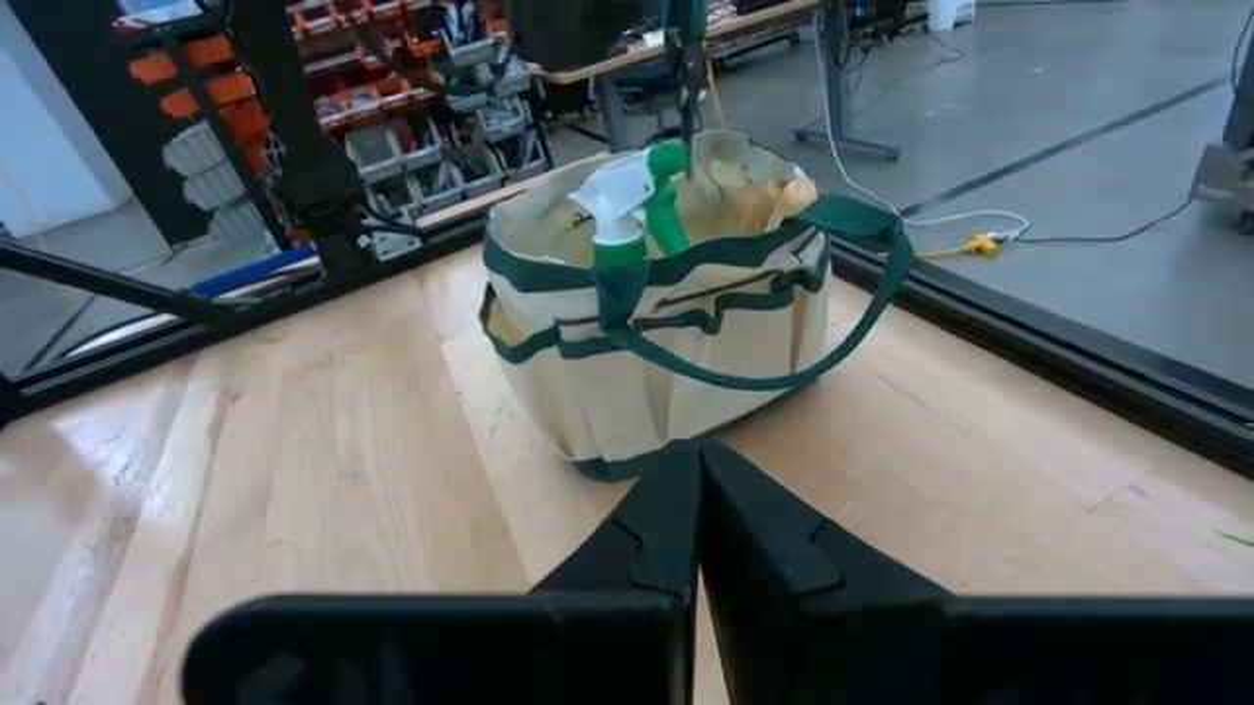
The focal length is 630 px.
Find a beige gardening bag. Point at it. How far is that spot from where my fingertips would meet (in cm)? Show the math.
Where the fingertips would meet: at (690, 465), depth ≈ 10.9 cm
Beige gardening bag: at (624, 394), depth ≈ 32.9 cm
Forward = object depth − fingertip depth = 32.9 − 10.9 = 22.0 cm
Right of the fingertips ≈ -1.3 cm
Down from the fingertips ≈ 0.1 cm
Total distance = √(forward² + right² + down²) = √(22.0² + (-1.3)² + 0.1²) = 22.0 cm
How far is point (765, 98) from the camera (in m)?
4.105
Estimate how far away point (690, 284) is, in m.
0.292
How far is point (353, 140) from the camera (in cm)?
211.7
